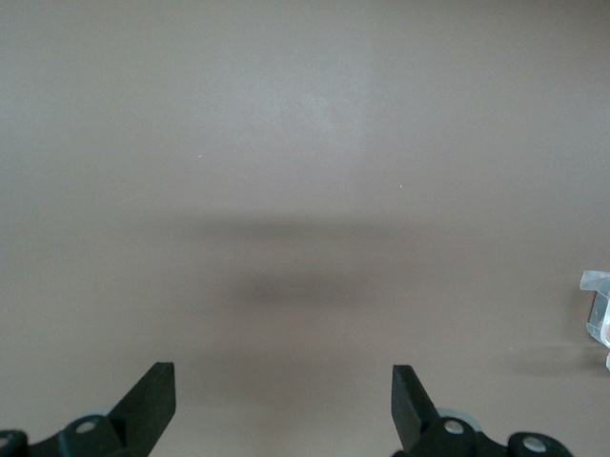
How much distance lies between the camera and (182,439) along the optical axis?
586mm

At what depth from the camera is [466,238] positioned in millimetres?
527

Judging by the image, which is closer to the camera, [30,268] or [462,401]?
[30,268]

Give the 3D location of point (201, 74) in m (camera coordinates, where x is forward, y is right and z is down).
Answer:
(0.472, -0.137, -0.203)

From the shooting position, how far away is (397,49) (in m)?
0.47

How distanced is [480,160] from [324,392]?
41.4 cm

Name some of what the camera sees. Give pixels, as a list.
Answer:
- box [599, 307]

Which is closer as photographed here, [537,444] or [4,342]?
[537,444]

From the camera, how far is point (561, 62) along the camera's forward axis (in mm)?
480

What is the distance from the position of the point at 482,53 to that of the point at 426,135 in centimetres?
12.4

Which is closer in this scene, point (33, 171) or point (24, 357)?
point (33, 171)

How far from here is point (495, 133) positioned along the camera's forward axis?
0.50m

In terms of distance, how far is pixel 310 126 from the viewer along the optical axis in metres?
0.49

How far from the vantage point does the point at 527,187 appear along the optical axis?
514 mm

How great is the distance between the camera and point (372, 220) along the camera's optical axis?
518 millimetres

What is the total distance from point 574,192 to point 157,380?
1.924 ft

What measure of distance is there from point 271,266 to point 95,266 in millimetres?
250

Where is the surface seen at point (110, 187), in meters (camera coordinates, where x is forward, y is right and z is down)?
(0.500, -0.269, -0.062)
